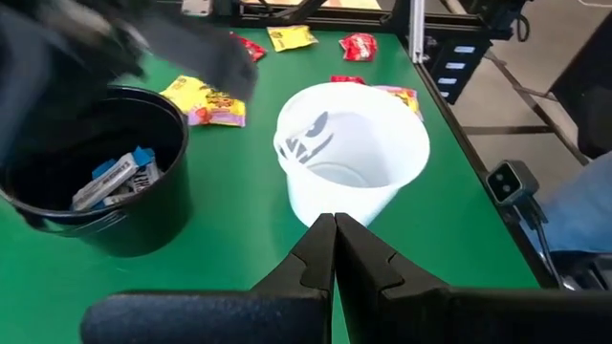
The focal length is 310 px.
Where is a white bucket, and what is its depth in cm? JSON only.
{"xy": [351, 139], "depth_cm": 38.8}
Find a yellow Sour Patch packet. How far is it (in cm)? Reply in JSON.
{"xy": [290, 37], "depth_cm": 59.5}
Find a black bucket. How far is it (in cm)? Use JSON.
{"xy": [132, 119], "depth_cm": 32.3}
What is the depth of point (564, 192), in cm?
36.4
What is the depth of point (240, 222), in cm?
35.4
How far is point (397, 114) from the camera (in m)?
0.326
